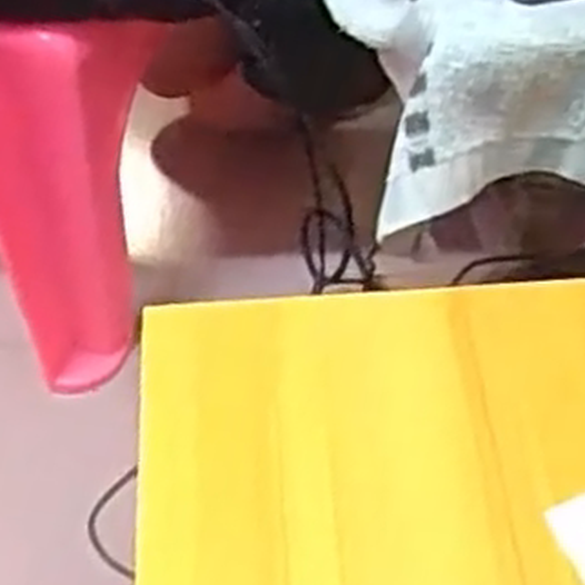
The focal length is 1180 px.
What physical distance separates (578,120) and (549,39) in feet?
0.143

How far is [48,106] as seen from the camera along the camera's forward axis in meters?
0.831

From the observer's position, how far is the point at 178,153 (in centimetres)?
113.5

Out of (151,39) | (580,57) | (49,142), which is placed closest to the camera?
(580,57)

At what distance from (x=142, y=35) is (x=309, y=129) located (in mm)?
329

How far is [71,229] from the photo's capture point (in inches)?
37.35

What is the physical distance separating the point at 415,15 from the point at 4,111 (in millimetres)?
423

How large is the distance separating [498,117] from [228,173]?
65.6 centimetres

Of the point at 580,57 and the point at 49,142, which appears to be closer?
the point at 580,57

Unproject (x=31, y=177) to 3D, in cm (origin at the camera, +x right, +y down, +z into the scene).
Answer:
(-19.7, -8.8, 90.1)

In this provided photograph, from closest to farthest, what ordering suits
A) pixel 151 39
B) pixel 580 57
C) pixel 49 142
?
pixel 580 57
pixel 151 39
pixel 49 142

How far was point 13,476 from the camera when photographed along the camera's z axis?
92.2 cm

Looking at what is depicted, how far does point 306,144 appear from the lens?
109.3cm

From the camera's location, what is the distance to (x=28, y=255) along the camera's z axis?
0.978 m

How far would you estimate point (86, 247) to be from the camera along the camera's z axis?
965mm

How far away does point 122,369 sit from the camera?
0.931 metres

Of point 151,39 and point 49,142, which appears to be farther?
point 49,142

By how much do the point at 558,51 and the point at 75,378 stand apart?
1.937 ft

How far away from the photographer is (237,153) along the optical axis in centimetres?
111.7

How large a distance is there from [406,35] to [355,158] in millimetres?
571

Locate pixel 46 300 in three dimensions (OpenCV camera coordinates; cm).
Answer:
(-20.9, 0.6, 101.9)

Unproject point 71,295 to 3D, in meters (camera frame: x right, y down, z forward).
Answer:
(-0.186, 0.002, 1.010)
